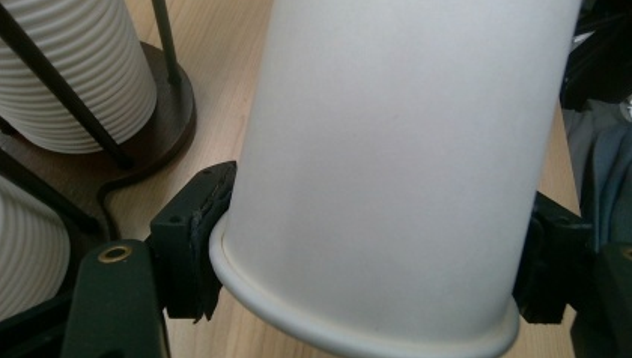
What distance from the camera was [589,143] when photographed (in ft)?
0.97

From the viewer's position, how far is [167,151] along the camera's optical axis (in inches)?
7.53

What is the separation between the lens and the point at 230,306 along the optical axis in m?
0.17

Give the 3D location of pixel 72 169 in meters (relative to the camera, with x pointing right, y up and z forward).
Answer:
(-0.131, 0.005, 0.175)

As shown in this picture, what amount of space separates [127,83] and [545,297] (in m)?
0.19

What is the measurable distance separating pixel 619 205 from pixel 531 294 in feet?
0.92

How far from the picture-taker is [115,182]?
0.18m

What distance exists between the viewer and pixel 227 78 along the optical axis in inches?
9.16

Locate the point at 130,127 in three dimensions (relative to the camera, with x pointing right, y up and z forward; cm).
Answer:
(-10.4, 2.9, 18.3)

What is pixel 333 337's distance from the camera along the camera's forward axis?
54 millimetres

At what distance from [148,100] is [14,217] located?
3.61 inches

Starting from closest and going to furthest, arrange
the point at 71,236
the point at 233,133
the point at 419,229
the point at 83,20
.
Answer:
the point at 419,229 → the point at 83,20 → the point at 71,236 → the point at 233,133

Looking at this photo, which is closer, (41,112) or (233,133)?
(41,112)

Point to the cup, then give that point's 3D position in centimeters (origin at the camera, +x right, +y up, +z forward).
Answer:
(387,163), at (1.1, 0.2, 4.9)

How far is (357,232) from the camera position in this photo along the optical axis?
0.05 meters

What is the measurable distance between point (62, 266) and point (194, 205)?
128 mm

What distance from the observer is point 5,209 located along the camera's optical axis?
11.8 centimetres

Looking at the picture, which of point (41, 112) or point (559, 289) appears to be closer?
point (559, 289)
